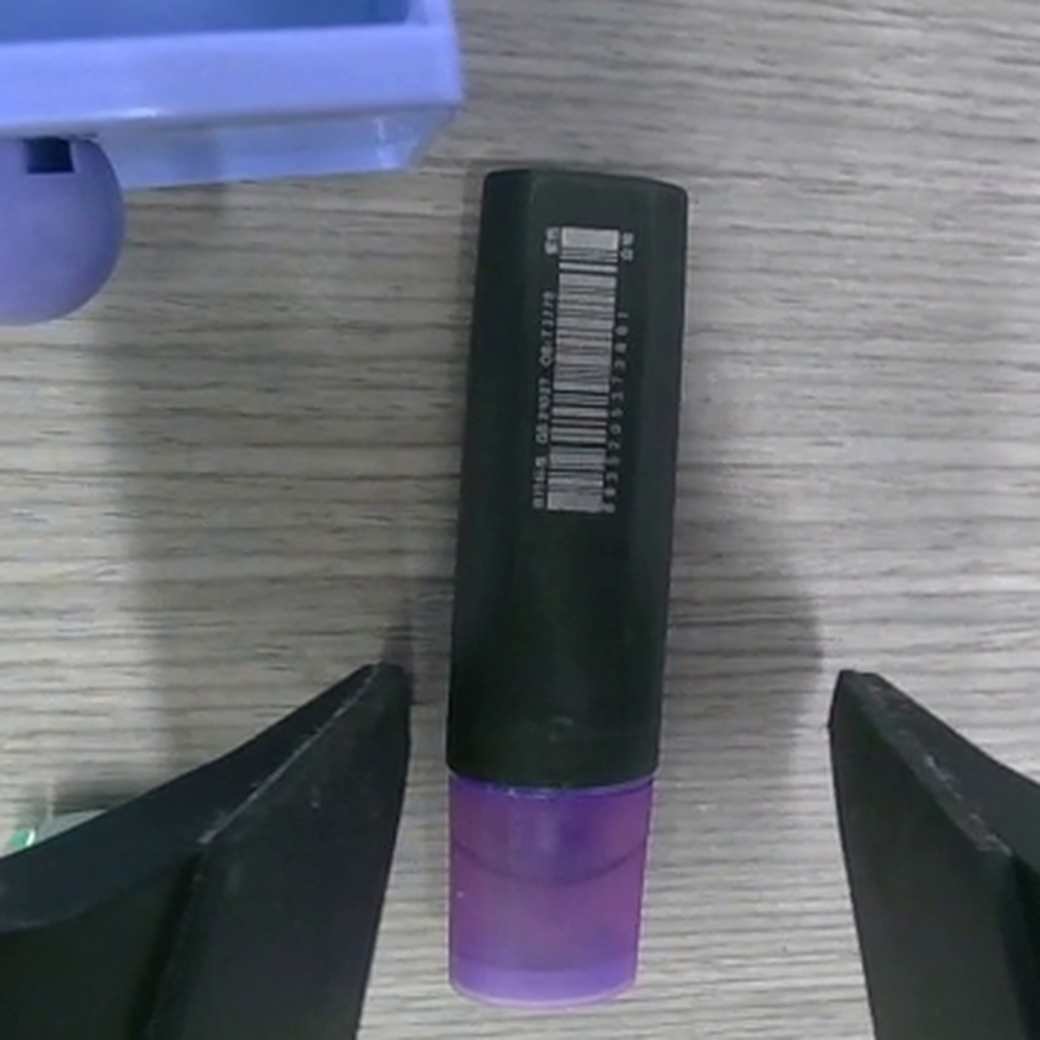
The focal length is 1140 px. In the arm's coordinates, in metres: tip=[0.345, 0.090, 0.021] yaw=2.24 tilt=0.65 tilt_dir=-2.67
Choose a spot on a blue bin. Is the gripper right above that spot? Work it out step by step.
Blue bin: pixel (231, 39)
Going straight down, the gripper lands at: (612, 701)
Gap right in the image: about -0.031 m
Gap up in the image: about 0.066 m
Image right, in the arm's axes = (cos(yaw), sin(yaw)) = (cos(2.24), sin(2.24)) = (-0.620, 0.784)
Image up, in the arm's axes = (-sin(yaw), cos(yaw)) = (-0.784, -0.620)
Move = gap right * image right + gap up * image up = -0.031 * (-0.620, 0.784) + 0.066 * (-0.784, -0.620) = (-0.033, -0.065) m
Target = tip + move = (0.345, 0.090) + (-0.033, -0.065) = (0.312, 0.025) m
Length of the move = sqrt((-0.033)^2 + (-0.065)^2) = 0.073 m
Lined up (within 0.02 m)? 0.073 >= 0.02, so no
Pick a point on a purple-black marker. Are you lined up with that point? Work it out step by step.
Purple-black marker: pixel (581, 286)
Going straight down, the gripper lands at: (612, 701)
Gap right in the image: about -0.005 m
Gap up in the image: about 0.052 m
Image right, in the arm's axes = (cos(yaw), sin(yaw)) = (cos(2.24), sin(2.24)) = (-0.620, 0.784)
Image up, in the arm's axes = (-sin(yaw), cos(yaw)) = (-0.784, -0.620)
Move = gap right * image right + gap up * image up = -0.005 * (-0.620, 0.784) + 0.052 * (-0.784, -0.620) = (-0.038, -0.036) m
Target = tip + move = (0.345, 0.090) + (-0.038, -0.036) = (0.307, 0.054) m
Length of the move = sqrt((-0.038)^2 + (-0.036)^2) = 0.052 m
Lined up (within 0.02 m)? 0.052 >= 0.02, so no
